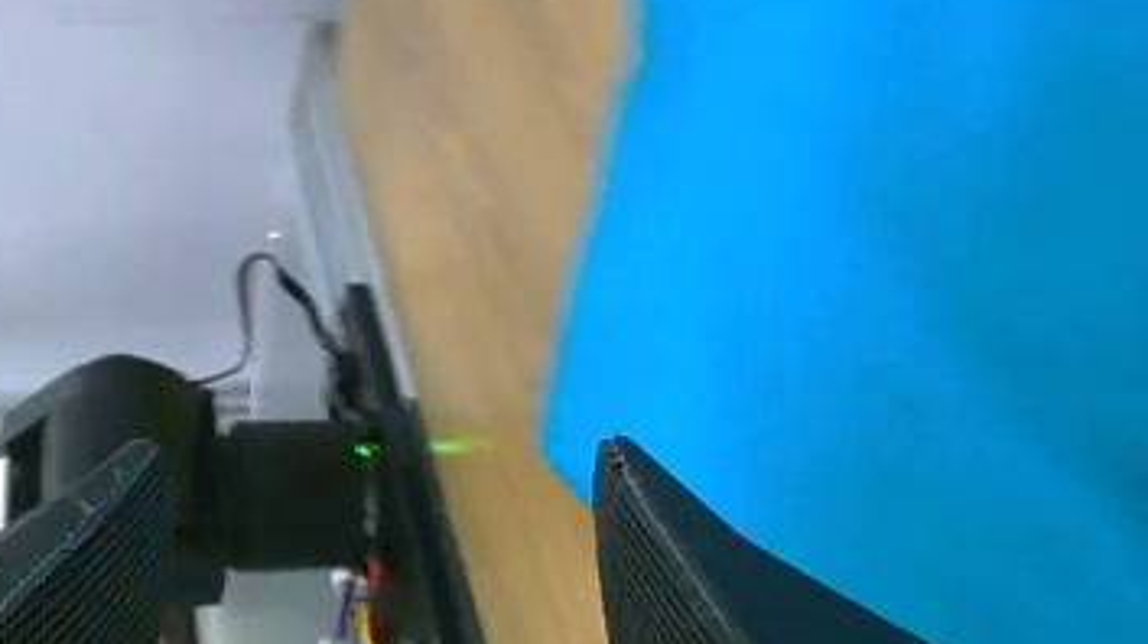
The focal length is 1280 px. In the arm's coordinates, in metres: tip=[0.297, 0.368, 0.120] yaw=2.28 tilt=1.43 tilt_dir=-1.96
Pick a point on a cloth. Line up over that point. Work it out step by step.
Cloth: pixel (1022, 265)
Spot straight below the gripper: (1011, 472)
Gap right in the image ≈ 0.008 m
Gap up in the image ≈ 0.028 m
Image right, in the arm's axes = (cos(yaw), sin(yaw)) = (cos(2.28), sin(2.28)) = (-0.651, 0.759)
Image up, in the arm's axes = (-sin(yaw), cos(yaw)) = (-0.759, -0.651)
Move = gap right × image right + gap up × image up = 0.008 × (-0.651, 0.759) + 0.028 × (-0.759, -0.651) = (-0.026, -0.012) m
Target = tip + move = (0.297, 0.368) + (-0.026, -0.012) = (0.271, 0.356) m
Length of the move = √((-0.026)² + (-0.012)²) = 0.029 m
Lined up before the move (within 0.02 m)? 0.029 ≥ 0.02, so no
